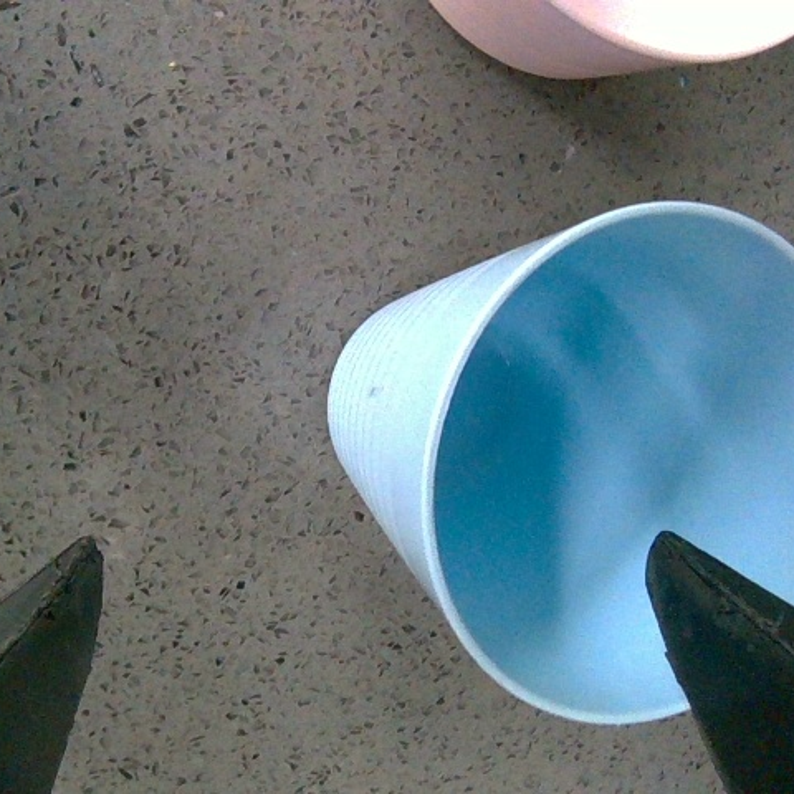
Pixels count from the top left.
Input: How far away along the pointing direction is the cup at pixel (581,447) from the gripper fingertips? Roughly is fine.
Output: roughly 52mm
Input: Relative to my gripper, is the cup at pixel (581,447) on the left or the right?
Output: right
